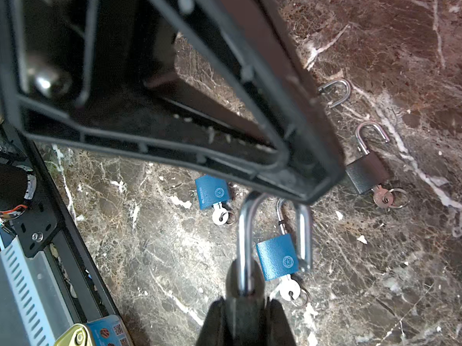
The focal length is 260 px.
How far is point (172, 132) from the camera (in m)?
0.067
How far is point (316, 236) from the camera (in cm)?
25.7
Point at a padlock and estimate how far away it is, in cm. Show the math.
Position in the image: (213, 192)
Opposite edges: (199, 202), (229, 196)
Apparent size = sqrt((229 - 199)**2 + (202 - 196)**2) = 31 px
Actual size ~ 3.5 cm
Distance from the camera = focal length * actual size / apparent size = 260 * 3.5 / 31 = 29.4 cm
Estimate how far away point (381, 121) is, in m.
0.262
